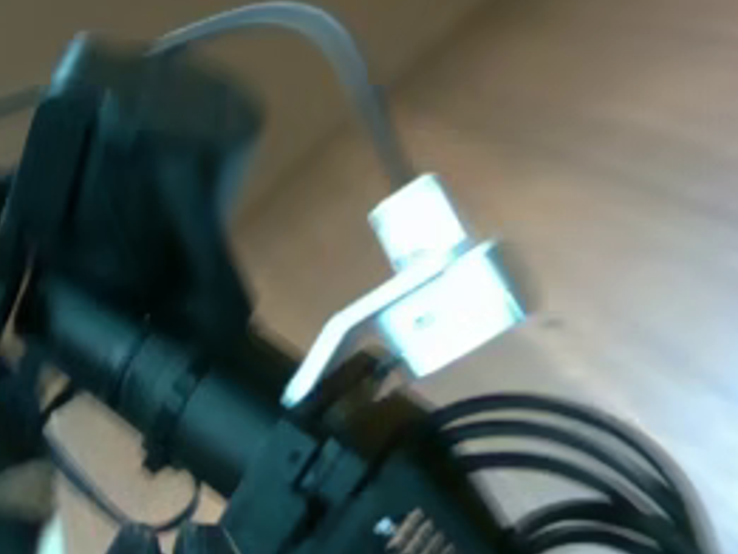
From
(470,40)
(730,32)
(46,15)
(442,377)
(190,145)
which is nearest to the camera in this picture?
(190,145)

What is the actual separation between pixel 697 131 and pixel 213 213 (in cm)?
50.1

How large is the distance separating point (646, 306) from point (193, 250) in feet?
1.289

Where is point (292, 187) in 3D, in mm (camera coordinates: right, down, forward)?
(-86, -98, 1007)

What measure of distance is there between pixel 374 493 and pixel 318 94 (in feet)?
2.606

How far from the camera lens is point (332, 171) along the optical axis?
97.7cm

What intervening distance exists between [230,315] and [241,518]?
6.6 centimetres

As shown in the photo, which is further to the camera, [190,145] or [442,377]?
[442,377]

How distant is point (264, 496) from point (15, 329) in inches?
4.21

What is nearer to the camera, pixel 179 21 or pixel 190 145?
pixel 190 145

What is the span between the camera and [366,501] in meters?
0.274

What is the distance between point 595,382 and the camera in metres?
0.595

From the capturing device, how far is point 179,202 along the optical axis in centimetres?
27.5

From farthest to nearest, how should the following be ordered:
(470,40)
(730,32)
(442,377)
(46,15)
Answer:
(470,40) > (46,15) > (730,32) > (442,377)

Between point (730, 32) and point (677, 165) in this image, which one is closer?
point (677, 165)

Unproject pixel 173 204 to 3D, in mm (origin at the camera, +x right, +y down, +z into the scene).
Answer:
(-60, -22, 276)

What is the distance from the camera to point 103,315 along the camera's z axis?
30.2 cm

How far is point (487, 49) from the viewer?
0.962 m

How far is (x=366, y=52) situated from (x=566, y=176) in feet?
1.172

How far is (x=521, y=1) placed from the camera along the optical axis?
3.224 ft

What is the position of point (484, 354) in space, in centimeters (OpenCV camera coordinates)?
(7.5, 5.3, 66.3)

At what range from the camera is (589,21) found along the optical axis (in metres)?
0.877

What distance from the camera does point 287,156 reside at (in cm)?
103.9
